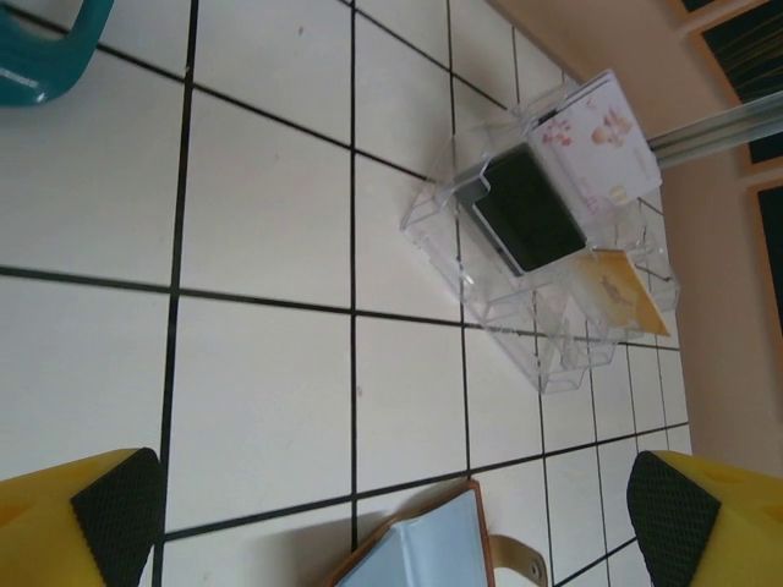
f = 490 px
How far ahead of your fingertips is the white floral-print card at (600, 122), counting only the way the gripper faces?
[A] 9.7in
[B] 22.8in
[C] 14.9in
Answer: A
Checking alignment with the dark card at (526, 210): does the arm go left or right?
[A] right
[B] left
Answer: A
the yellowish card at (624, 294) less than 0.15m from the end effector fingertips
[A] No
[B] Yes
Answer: A
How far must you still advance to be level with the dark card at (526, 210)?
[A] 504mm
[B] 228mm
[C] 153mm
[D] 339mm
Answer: B
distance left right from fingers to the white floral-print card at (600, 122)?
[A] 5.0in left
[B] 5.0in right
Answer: B
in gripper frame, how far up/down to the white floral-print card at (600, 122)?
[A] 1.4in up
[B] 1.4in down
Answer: A
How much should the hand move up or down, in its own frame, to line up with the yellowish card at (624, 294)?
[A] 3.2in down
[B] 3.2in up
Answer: A
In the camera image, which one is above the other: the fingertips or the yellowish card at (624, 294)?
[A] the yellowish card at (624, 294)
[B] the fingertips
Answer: A
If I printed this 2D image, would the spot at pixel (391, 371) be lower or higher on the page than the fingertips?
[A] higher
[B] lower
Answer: A
